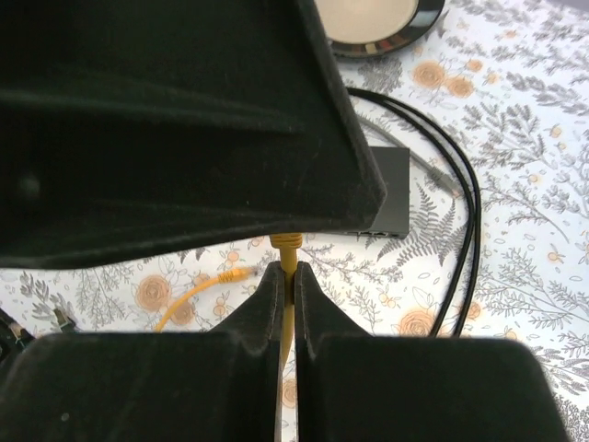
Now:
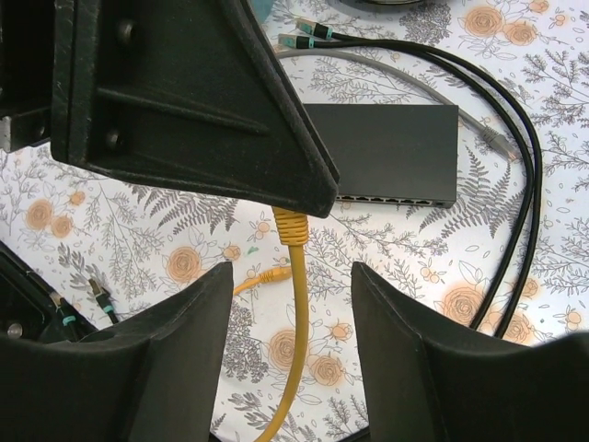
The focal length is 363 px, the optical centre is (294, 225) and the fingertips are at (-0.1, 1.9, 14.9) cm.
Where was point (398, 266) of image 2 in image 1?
[359, 292]
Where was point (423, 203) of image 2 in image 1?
[380, 234]
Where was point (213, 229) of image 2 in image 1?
[184, 258]
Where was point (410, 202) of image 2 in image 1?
[369, 233]
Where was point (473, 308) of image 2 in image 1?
[426, 330]
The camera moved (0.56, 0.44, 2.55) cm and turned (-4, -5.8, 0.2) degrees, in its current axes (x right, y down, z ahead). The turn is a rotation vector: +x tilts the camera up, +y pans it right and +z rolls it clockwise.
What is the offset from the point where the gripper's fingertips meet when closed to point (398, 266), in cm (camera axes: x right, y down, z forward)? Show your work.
Match in image 1: (359, 292)
Lens distortion: small
Corrected for the turn = (359, 292) rotated by (4, 5.8, -0.2) degrees = (397, 267)
Disparity in x = 397 - 398 = -1 px, too small to triangulate
Estimated depth: about 35.3 cm
Right of the camera = (x - centre x) * depth / focal length = (398 - 294) * 35.3 / 363 = 10.1 cm
Down from the camera = (y - centre y) * depth / focal length = (266 - 225) * 35.3 / 363 = 4.0 cm
Offset = (right, down, depth) - fingertips = (10.1, 4.0, 35.3) - (-0.1, 1.9, 14.9) = (10.2, 2.1, 20.4) cm
Between the fingers? no
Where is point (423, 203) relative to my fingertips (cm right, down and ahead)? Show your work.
Match in image 1: (380, 234)
Lens distortion: small
Corrected for the turn = (380, 234) rotated by (4, 5.8, -0.2) degrees = (420, 208)
Disparity in y = 208 - 203 = 5 px, too small to triangulate
Estimated depth: about 35.1 cm
Right of the camera = (x - centre x) * depth / focal length = (423 - 294) * 35.1 / 363 = 12.5 cm
Down from the camera = (y - centre y) * depth / focal length = (203 - 225) * 35.1 / 363 = -2.1 cm
Offset = (right, down, depth) - fingertips = (12.5, -2.1, 35.1) - (-0.1, 1.9, 14.9) = (12.6, -4.0, 20.2) cm
Between the fingers? no
